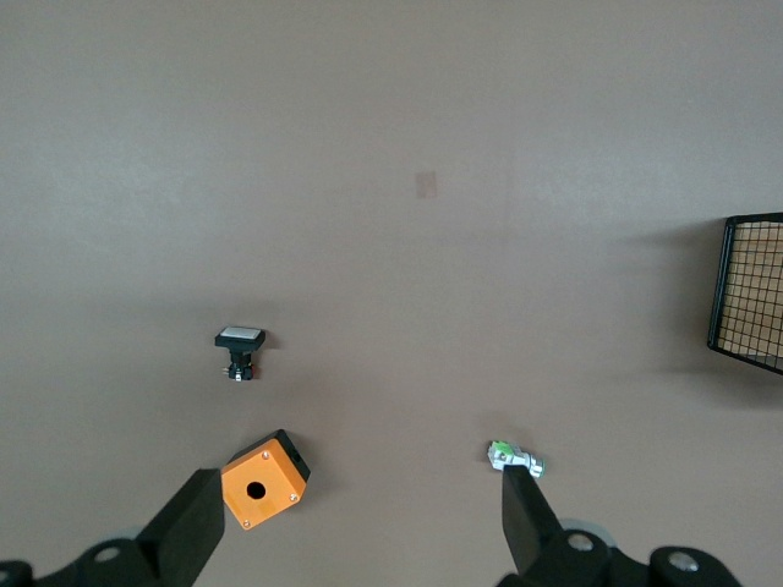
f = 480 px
To be in line with the orange block, the fingertips should slide 13.7 centimetres left.
In this image, the depth of the orange block is roughly 53.0 centimetres.
